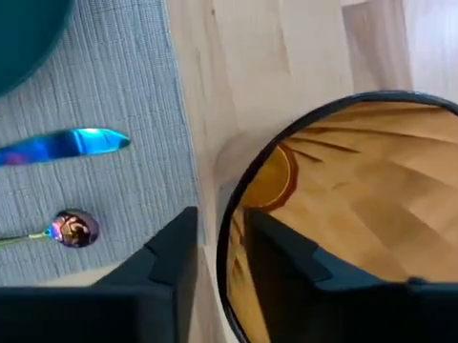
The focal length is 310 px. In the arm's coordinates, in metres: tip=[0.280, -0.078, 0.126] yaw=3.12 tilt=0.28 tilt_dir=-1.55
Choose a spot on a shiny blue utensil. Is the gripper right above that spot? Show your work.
Shiny blue utensil: at (77, 142)
Going straight down, the gripper lands at: (216, 183)
Error right in the image ≈ -0.103 m
Error up in the image ≈ 0.031 m
Image right, in the arm's axes = (cos(yaw), sin(yaw)) = (cos(3.12), sin(3.12)) = (-1.000, 0.022)
Image up, in the arm's axes = (-sin(yaw), cos(yaw)) = (-0.022, -1.000)
Move = error right × image right + error up × image up = -0.103 × (-1.000, 0.022) + 0.031 × (-0.022, -1.000) = (0.102, -0.033) m
Goal = tip + move = (0.280, -0.078) + (0.102, -0.033) = (0.382, -0.111) m
Distance to move = √(0.102² + (-0.033)²) = 0.107 m
Lined up (within 0.02 m)? 0.107 ≥ 0.02, so no
